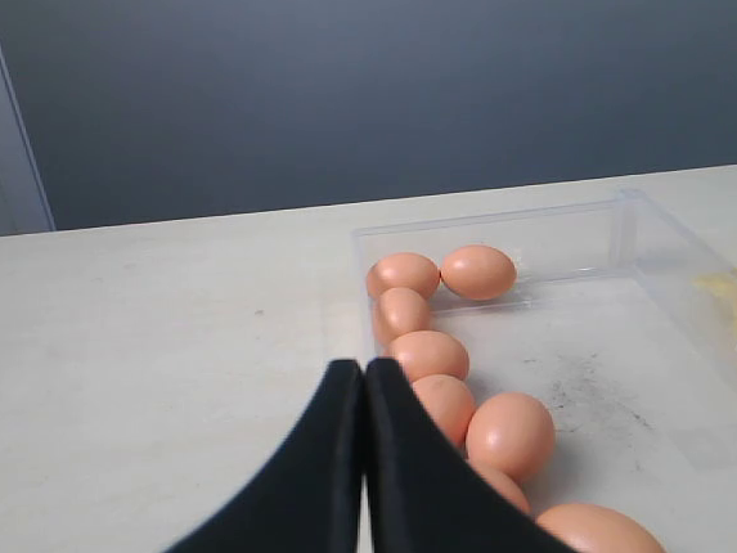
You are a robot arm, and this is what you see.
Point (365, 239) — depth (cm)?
49.5 centimetres from the camera.

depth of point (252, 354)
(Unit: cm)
It's 47.0 centimetres away.

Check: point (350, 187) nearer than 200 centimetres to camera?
Yep

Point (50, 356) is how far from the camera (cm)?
Roughly 47.5 centimetres from the viewpoint.

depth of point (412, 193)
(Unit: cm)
Around 103.2 centimetres.

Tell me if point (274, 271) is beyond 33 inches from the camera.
Nope

